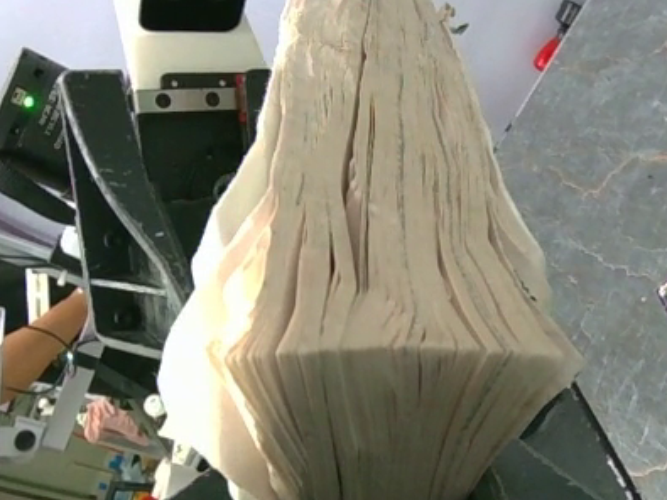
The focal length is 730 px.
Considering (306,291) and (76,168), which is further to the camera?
(76,168)

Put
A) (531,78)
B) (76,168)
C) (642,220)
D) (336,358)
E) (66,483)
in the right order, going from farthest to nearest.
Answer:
(66,483), (531,78), (642,220), (76,168), (336,358)

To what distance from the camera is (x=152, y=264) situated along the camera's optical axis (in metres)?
0.27

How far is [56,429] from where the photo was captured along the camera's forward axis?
908 millimetres

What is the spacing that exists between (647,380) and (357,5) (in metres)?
0.39

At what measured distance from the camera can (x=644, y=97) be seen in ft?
1.83

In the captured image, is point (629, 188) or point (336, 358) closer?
point (336, 358)

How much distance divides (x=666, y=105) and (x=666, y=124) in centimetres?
1.7

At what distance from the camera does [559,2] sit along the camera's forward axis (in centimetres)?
77.8

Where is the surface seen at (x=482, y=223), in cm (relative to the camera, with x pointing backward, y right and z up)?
(-10.0, 2.1, 0.4)

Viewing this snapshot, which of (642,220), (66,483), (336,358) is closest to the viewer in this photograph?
(336,358)

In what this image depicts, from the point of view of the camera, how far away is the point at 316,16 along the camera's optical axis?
4.84 inches

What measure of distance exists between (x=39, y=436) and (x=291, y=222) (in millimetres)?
907

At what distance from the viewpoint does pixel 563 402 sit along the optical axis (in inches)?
19.66

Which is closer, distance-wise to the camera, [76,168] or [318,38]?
[318,38]

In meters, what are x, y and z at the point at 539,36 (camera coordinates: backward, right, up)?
(-0.793, 0.225, 0.231)

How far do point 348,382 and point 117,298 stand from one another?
0.713 feet

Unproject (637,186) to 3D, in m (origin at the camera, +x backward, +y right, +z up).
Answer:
(-0.520, 0.222, 0.046)

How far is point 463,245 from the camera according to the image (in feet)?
0.32

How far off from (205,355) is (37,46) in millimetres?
760

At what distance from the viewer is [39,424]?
0.90m

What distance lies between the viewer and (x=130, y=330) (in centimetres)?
28.3
